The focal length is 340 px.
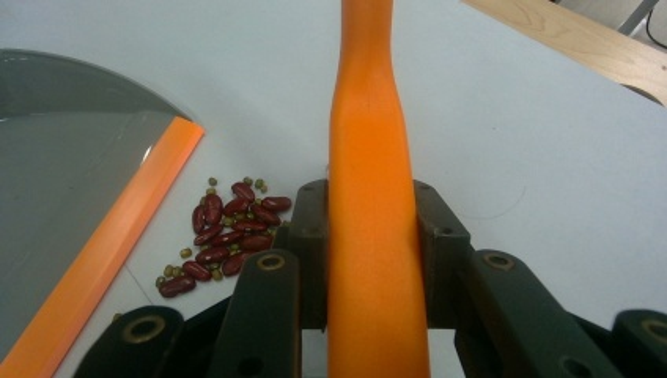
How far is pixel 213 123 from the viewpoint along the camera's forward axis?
20.1 cm

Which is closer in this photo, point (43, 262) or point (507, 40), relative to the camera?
point (43, 262)

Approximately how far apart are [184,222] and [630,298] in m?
0.214

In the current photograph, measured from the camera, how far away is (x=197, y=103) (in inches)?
8.22

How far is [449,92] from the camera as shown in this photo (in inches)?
8.73

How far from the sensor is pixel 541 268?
0.537 ft

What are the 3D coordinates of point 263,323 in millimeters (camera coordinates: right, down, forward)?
(-11, 21, 54)

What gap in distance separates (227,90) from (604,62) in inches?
11.85

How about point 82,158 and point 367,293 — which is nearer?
point 367,293

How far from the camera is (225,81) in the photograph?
0.718 feet

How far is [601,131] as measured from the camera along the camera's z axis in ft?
0.689

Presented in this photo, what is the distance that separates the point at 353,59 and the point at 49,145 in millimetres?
182

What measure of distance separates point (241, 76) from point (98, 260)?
134 millimetres

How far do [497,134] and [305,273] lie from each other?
0.173m

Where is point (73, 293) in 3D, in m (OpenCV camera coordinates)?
(-0.109, 0.044, 0.143)

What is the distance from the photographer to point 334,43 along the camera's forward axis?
242 millimetres

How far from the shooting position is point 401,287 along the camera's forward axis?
3.03 inches

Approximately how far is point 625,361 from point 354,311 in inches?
1.86

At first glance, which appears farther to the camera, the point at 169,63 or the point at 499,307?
the point at 169,63

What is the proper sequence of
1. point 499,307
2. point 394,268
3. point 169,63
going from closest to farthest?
point 499,307
point 394,268
point 169,63

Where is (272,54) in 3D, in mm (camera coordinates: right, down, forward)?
(-41, -92, 234)

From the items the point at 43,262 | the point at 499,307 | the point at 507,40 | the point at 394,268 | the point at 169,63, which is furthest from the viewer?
the point at 507,40

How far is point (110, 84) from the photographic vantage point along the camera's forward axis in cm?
19.4
